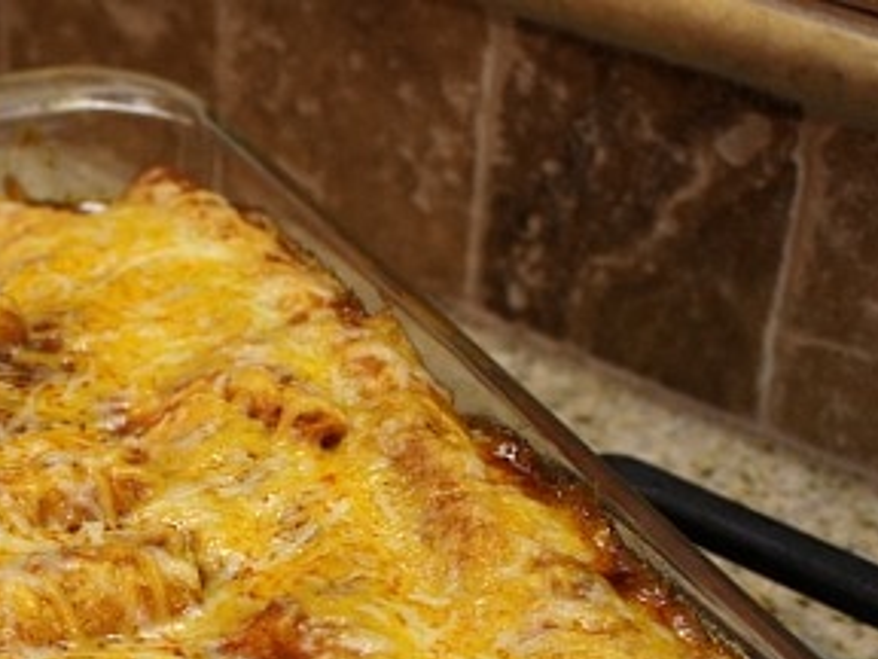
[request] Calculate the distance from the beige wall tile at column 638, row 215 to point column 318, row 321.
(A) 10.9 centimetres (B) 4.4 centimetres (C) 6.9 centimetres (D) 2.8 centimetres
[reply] A
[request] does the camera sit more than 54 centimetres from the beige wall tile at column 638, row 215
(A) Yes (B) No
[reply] A
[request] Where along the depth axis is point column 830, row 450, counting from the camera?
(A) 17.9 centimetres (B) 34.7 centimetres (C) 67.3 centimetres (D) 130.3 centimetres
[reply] C
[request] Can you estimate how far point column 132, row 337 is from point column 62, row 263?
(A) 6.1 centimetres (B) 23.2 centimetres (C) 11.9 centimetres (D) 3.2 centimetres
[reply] D
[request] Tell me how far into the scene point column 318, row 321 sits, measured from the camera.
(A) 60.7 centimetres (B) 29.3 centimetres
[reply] A
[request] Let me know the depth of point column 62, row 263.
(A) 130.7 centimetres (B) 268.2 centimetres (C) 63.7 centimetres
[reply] C
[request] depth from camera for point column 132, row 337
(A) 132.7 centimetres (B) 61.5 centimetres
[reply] B
